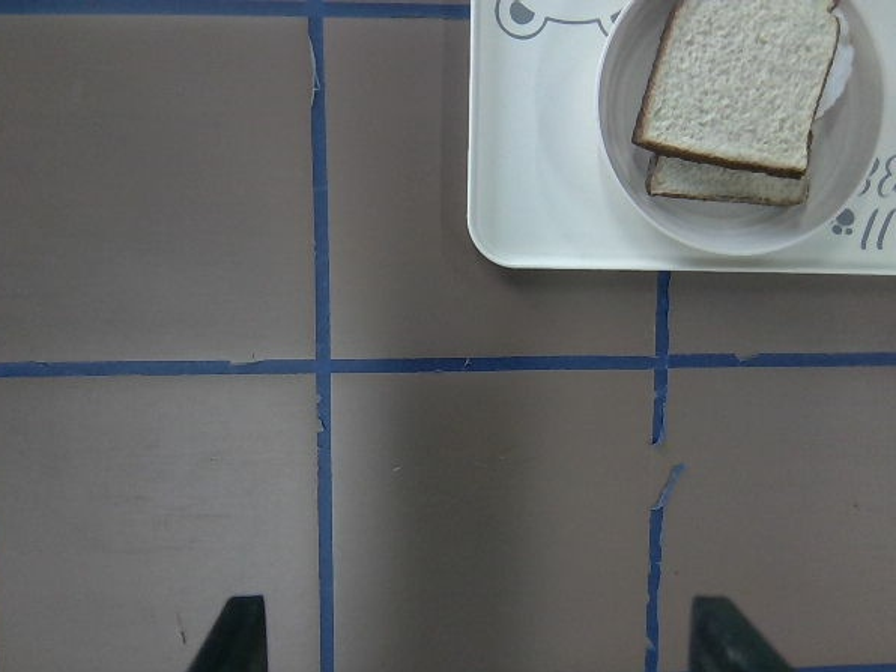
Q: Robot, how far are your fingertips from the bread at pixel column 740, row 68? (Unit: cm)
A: 42.1
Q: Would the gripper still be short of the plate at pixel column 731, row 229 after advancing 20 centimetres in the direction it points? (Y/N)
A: Y
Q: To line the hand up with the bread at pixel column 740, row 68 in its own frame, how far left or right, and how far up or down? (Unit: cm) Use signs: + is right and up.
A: 19.0, 21.2
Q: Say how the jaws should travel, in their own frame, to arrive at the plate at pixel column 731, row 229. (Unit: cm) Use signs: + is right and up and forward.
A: 20.4, 11.4, 34.6
